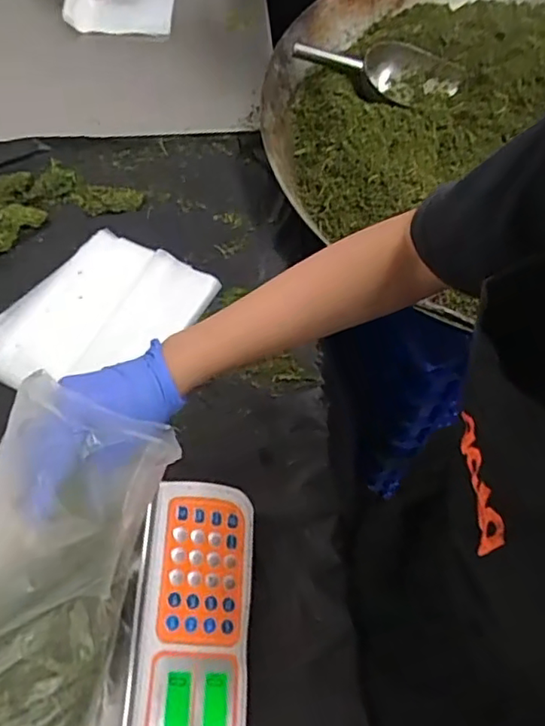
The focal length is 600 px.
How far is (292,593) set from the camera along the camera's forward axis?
0.566m

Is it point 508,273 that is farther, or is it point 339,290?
point 339,290

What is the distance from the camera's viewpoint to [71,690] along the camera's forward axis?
1.312 feet

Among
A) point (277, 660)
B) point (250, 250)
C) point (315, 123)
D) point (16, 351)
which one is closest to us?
point (277, 660)

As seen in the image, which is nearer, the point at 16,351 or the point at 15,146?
the point at 16,351

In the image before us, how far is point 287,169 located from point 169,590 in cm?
57.4

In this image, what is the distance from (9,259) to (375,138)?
515mm

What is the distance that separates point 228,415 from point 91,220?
13.50 inches

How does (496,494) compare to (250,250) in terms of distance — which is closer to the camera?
(496,494)

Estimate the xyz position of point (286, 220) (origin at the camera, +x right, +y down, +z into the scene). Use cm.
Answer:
(1.9, -19.2, 80.1)

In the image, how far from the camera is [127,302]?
0.736 meters

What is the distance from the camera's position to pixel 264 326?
459mm

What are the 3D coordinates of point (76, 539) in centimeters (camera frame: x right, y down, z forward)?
(-13.2, 11.9, 40.2)

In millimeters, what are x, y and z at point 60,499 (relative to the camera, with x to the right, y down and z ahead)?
(-141, 90, 394)

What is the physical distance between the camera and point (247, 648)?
524 millimetres

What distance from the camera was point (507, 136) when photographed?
2.980 ft

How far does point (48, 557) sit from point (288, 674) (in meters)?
0.255

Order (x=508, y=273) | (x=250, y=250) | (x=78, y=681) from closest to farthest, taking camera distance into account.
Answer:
1. (x=508, y=273)
2. (x=78, y=681)
3. (x=250, y=250)

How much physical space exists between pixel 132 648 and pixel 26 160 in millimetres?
693

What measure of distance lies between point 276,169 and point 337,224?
11.7cm

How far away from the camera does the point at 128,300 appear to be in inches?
29.00

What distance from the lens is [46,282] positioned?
0.749m

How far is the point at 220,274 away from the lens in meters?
0.753
